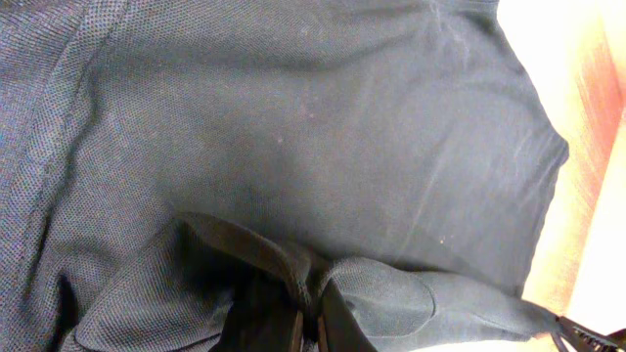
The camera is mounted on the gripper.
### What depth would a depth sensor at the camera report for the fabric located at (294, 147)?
~17.8 cm

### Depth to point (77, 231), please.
~12.1 cm

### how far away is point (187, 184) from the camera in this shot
~14.4 cm

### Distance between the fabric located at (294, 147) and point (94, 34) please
~10.0 cm

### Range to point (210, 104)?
~14.5 cm

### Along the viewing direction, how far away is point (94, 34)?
~11.0 cm

